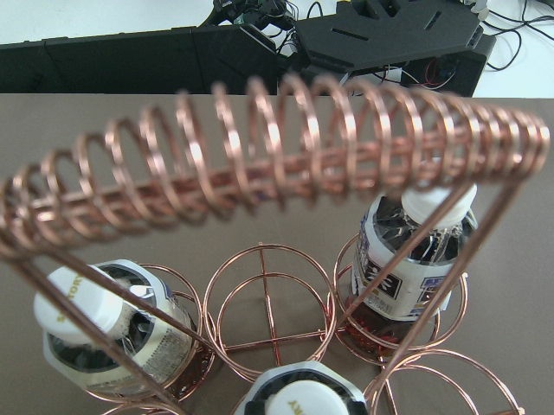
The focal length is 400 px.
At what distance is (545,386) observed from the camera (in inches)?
13.18

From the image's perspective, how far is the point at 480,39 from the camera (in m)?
0.535

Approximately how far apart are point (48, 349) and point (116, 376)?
3.3 centimetres

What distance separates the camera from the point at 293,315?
370 millimetres

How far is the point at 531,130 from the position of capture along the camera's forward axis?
0.342 ft

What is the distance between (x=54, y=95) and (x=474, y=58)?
546mm

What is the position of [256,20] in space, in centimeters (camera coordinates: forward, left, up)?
(56.9, 2.9, 26.8)

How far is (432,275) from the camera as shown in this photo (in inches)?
8.40

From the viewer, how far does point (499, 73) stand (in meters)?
0.670

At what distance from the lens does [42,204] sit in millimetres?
94

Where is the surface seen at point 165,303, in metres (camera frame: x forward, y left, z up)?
(0.201, 0.056, -0.047)

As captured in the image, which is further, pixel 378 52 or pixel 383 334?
pixel 378 52

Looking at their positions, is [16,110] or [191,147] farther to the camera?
[16,110]

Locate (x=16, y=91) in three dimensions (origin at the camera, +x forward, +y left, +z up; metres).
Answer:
(0.531, 0.346, 0.157)

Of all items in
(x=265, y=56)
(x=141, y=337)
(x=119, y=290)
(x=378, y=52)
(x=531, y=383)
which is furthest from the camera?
(x=265, y=56)

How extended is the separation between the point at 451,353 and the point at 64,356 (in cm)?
28.1

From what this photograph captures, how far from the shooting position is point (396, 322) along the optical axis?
272 millimetres

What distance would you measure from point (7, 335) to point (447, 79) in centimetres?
61.0

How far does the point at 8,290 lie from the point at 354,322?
0.325 meters

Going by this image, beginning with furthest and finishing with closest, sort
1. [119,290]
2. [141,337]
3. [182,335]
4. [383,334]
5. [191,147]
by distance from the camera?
1. [383,334]
2. [182,335]
3. [141,337]
4. [119,290]
5. [191,147]

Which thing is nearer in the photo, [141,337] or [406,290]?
[141,337]

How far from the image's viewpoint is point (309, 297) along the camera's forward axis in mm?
379
